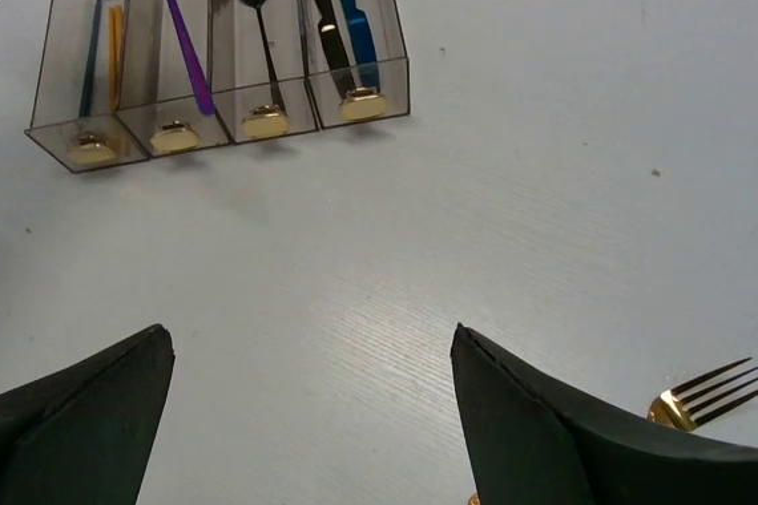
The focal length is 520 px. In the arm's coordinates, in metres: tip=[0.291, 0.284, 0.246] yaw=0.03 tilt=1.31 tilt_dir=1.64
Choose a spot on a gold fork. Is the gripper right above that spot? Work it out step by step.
Gold fork: pixel (670, 411)
Where the gripper would land: (379, 440)
Gap right in the image ≈ 0.188 m
Gap up in the image ≈ 0.013 m
Image right, in the arm's axes = (cos(yaw), sin(yaw)) = (cos(0.03), sin(0.03)) = (1.000, 0.030)
Image up, in the arm's axes = (-sin(yaw), cos(yaw)) = (-0.030, 1.000)
Move = gap right · image right + gap up · image up = 0.188 · (1.000, 0.030) + 0.013 · (-0.030, 1.000) = (0.188, 0.019) m
Target = tip + move = (0.291, 0.284) + (0.188, 0.019) = (0.479, 0.303) m
Distance to move = √(0.188² + 0.019²) = 0.189 m
Lined up (within 0.02 m)? 0.189 ≥ 0.02, so no
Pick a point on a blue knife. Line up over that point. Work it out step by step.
Blue knife: pixel (353, 15)
Where the gripper would land: (379, 440)
Gap right in the image ≈ -0.011 m
Gap up in the image ≈ 0.382 m
Image right, in the arm's axes = (cos(yaw), sin(yaw)) = (cos(0.03), sin(0.03)) = (1.000, 0.030)
Image up, in the arm's axes = (-sin(yaw), cos(yaw)) = (-0.030, 1.000)
Move = gap right · image right + gap up · image up = -0.011 · (1.000, 0.030) + 0.382 · (-0.030, 1.000) = (-0.022, 0.382) m
Target = tip + move = (0.291, 0.284) + (-0.022, 0.382) = (0.269, 0.666) m
Distance to move = √((-0.022)² + 0.382²) = 0.383 m
Already lined up (within 0.02 m)? 0.383 ≥ 0.02, so no
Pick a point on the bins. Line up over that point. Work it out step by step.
Bins: pixel (396, 61)
Where the gripper would land: (379, 440)
Gap right in the image ≈ 0.028 m
Gap up in the image ≈ 0.262 m
Image right, in the arm's axes = (cos(yaw), sin(yaw)) = (cos(0.03), sin(0.03)) = (1.000, 0.030)
Image up, in the arm's axes = (-sin(yaw), cos(yaw)) = (-0.030, 1.000)
Move = gap right · image right + gap up · image up = 0.028 · (1.000, 0.030) + 0.262 · (-0.030, 1.000) = (0.020, 0.263) m
Target = tip + move = (0.291, 0.284) + (0.020, 0.263) = (0.311, 0.547) m
Distance to move = √(0.020² + 0.263²) = 0.264 m
Already lined up (within 0.02 m)? 0.264 ≥ 0.02, so no
